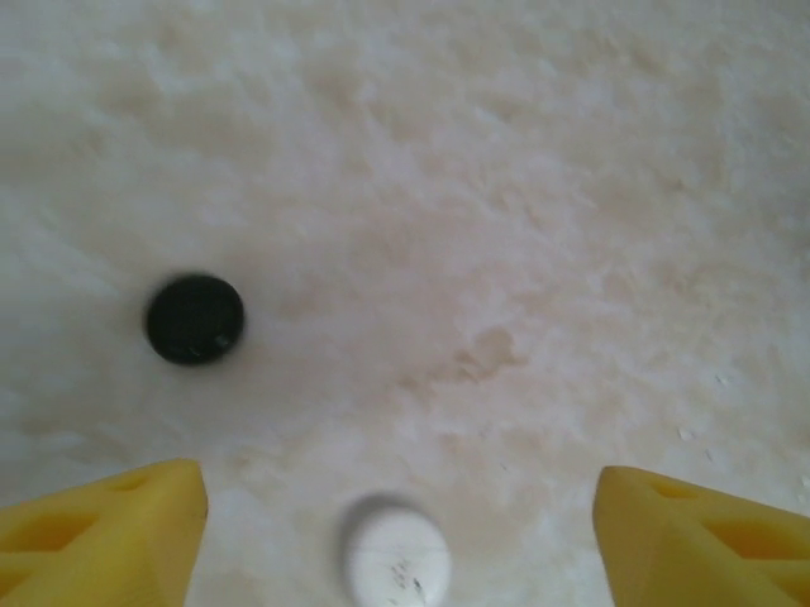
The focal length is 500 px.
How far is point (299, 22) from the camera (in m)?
0.367
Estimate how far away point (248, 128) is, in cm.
32.1
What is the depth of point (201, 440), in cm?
24.4
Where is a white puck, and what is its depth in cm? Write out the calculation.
Location: (395, 554)
Endpoints: (341, 551), (448, 551)
Size in pixels = 448 - 341 = 107 px
Physical size ≈ 5.3 cm
Distance from the camera = focal length * physical size / size in pixels = 500 * 5.3 / 107 = 24.8 cm
